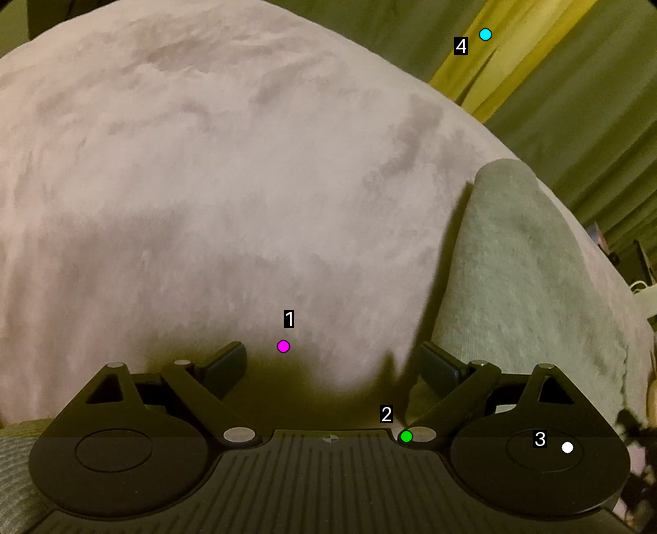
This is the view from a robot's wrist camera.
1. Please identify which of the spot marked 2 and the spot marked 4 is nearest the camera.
The spot marked 2
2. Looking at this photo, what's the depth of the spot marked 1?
Around 15.0 centimeters
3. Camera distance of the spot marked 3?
Around 4.7 centimeters
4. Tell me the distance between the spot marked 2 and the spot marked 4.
Around 118.9 centimeters
